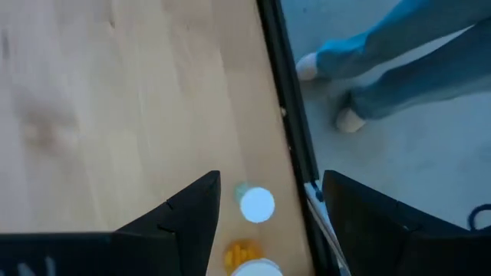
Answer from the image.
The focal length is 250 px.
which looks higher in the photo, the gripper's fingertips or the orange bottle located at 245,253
In the photo, the gripper's fingertips appear higher than the orange bottle located at 245,253.
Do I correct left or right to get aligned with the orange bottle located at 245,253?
For the orange bottle located at 245,253, it's left.
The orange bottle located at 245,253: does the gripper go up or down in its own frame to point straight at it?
It's down in the gripper's frame.
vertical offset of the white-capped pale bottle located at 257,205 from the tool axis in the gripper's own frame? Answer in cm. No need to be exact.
Move 5 centimetres down.
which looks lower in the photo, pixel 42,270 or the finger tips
In the photo, pixel 42,270 appears lower than the finger tips.
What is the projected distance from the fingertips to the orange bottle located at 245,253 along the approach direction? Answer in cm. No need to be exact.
That'd be 9 centimetres.
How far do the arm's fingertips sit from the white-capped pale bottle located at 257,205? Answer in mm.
About 83 millimetres.
